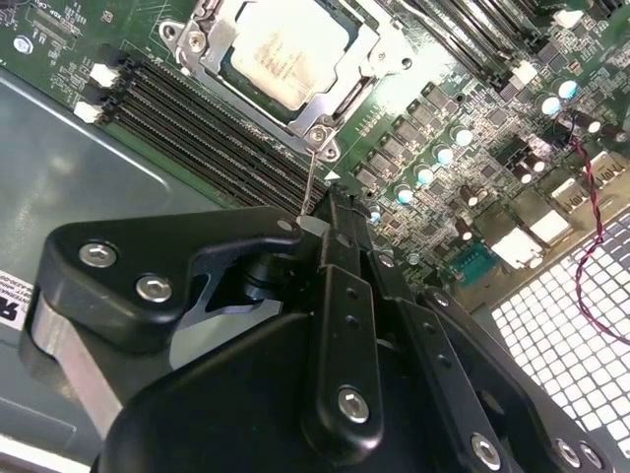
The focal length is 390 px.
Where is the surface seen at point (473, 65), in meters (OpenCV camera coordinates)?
(0.074, -0.078, 0.179)

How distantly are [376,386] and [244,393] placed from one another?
0.075 feet

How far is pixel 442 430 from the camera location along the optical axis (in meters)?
0.067

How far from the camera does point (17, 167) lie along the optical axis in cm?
20.0

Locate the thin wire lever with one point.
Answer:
(310, 181)

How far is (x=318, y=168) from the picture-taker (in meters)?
0.210

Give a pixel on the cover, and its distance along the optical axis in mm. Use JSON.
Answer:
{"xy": [373, 54], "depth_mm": 175}

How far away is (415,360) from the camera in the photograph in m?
0.082

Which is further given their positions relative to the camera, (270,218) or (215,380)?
(270,218)

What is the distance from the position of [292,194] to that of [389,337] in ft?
0.433

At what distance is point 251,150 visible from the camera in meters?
0.204

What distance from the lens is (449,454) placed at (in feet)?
0.206

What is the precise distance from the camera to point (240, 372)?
0.066m

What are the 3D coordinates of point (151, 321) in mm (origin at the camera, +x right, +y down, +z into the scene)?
(-27, 15, 65)

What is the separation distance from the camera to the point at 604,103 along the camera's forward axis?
0.189 metres

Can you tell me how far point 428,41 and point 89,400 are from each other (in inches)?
7.21

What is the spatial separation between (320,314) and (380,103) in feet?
0.453

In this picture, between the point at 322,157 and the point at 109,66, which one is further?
the point at 322,157

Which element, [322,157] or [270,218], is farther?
[322,157]

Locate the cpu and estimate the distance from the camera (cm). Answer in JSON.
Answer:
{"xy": [290, 48], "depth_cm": 17.2}
